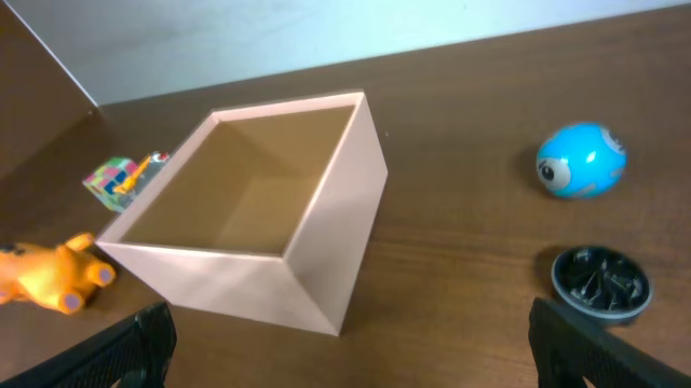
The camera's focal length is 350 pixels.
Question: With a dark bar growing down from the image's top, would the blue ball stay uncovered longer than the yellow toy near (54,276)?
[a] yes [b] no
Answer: b

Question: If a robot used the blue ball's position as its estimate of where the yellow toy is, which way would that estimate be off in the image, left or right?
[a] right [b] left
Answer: a

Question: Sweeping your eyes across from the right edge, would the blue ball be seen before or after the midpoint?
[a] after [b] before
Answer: b

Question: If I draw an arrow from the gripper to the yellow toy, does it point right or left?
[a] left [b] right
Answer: a

